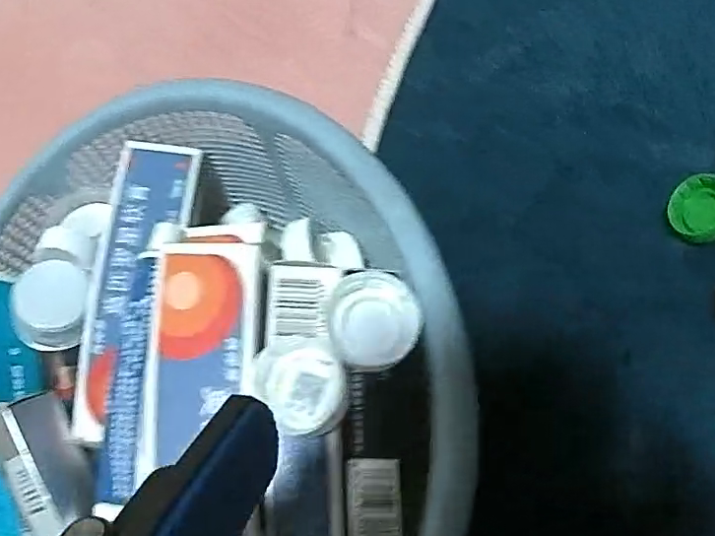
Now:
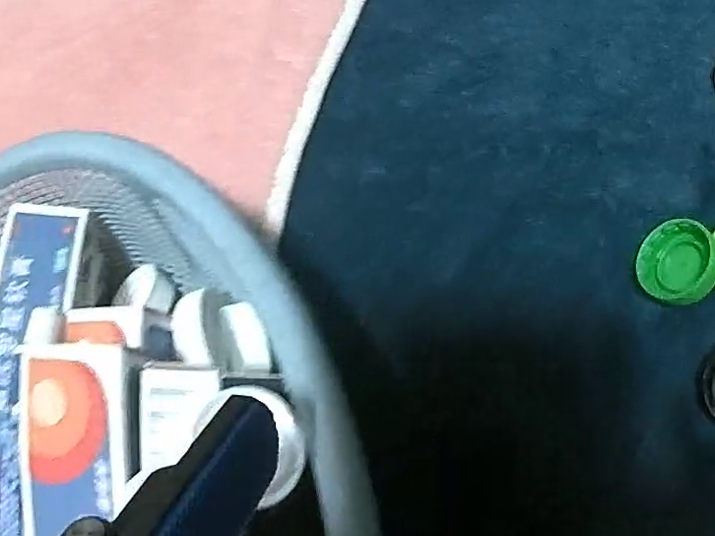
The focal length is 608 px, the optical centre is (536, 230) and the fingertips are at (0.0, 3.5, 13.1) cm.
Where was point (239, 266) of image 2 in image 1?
[367, 183]
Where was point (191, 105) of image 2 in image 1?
[282, 74]
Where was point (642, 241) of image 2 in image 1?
[672, 191]
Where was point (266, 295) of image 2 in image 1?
[395, 204]
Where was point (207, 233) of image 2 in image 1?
[333, 159]
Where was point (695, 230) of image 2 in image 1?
out of view
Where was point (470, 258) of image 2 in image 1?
[531, 204]
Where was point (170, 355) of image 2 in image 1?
[282, 267]
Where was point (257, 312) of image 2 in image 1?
[376, 226]
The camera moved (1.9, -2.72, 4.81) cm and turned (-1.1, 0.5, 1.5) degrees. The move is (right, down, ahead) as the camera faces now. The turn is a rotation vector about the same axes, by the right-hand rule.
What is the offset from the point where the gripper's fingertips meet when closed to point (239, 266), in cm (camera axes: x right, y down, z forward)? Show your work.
In image 1: (367, 183)
Lens distortion: too large to triangulate
Depth by eye ≈ 14.3 cm
Right of the camera ≈ -7.6 cm
Down from the camera ≈ 0.9 cm
From the fingertips = (right, down, depth) - fingertips = (-7.6, 0.9, 14.3) - (0.0, 3.5, 13.1) = (-7.6, -2.6, 1.2) cm
Between the fingers? no
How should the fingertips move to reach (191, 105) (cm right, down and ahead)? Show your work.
In image 1: (282, 74)
Lens distortion: too large to triangulate
Depth by eye ≈ 24.9 cm
Right of the camera ≈ -16.3 cm
Down from the camera ≈ -5.9 cm
From the fingertips = (right, down, depth) - fingertips = (-16.3, -5.9, 24.9) - (0.0, 3.5, 13.1) = (-16.3, -9.4, 11.8) cm
Between the fingers? no
